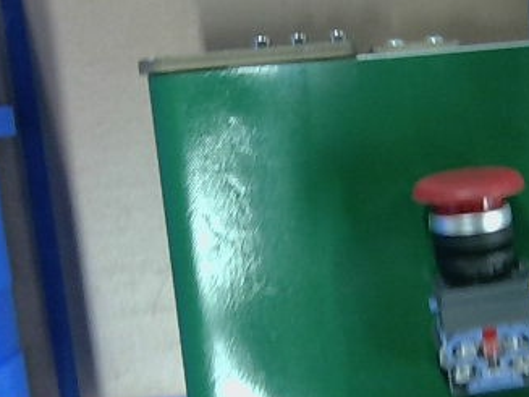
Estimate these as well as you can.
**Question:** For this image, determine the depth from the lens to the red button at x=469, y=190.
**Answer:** 27.0cm, roughly.

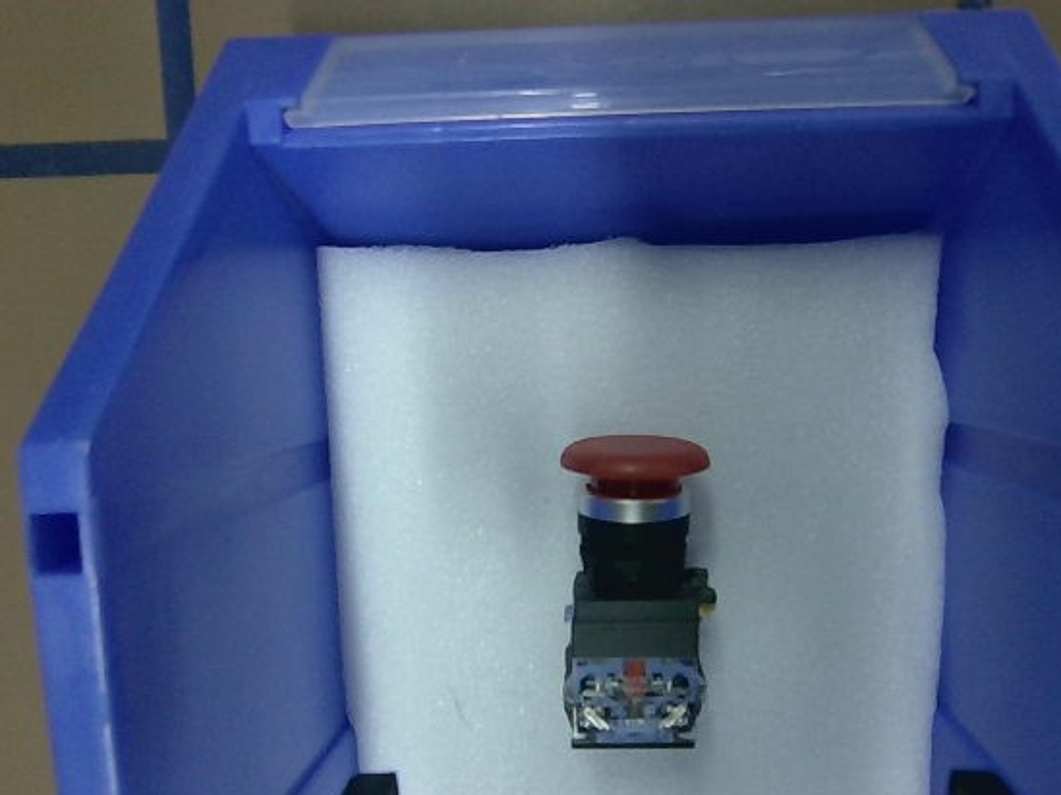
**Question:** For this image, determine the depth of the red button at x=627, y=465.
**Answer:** 21.9cm, roughly.

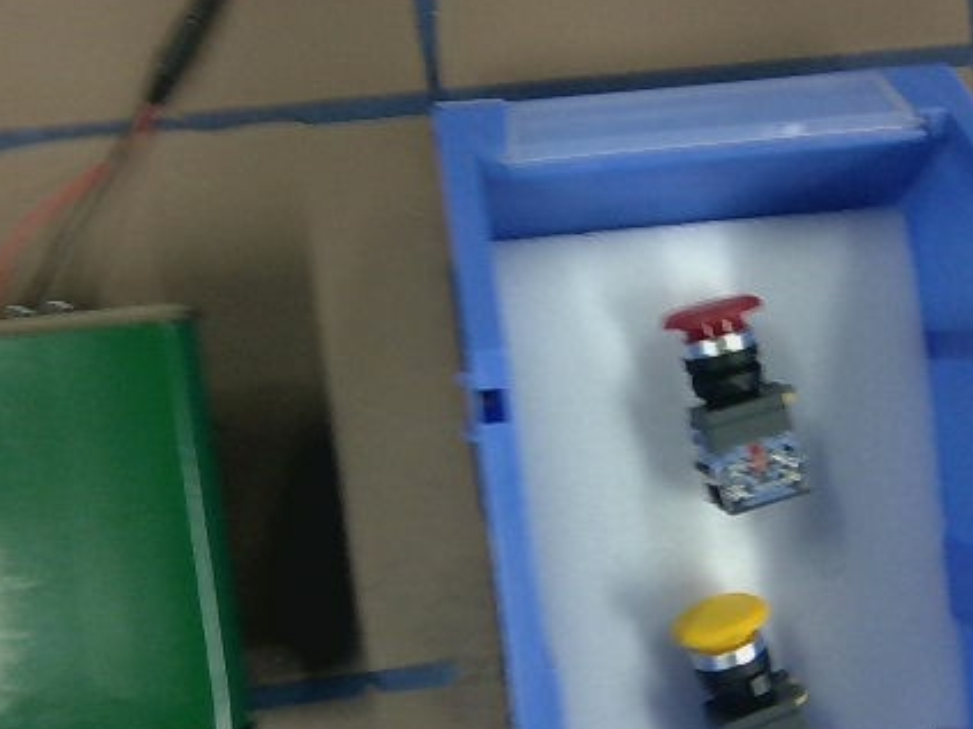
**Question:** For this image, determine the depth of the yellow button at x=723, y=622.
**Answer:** 39.9cm, roughly.

